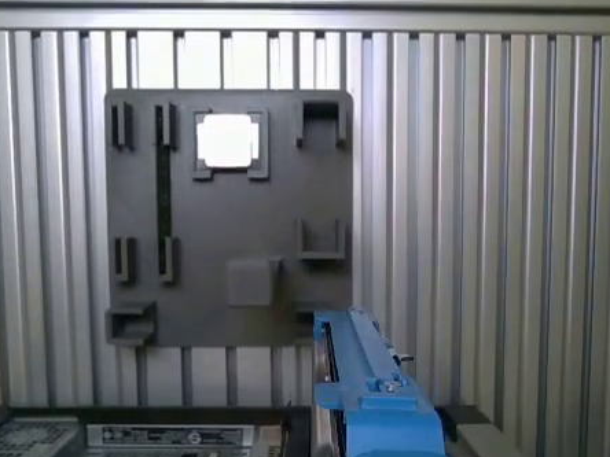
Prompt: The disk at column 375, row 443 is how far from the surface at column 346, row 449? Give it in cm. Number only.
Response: 0.6

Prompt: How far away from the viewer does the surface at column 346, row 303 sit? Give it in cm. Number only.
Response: 46.2

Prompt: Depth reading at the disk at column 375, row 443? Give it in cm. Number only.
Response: 10.7

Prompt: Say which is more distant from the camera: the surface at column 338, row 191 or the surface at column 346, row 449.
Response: surface at column 338, row 191

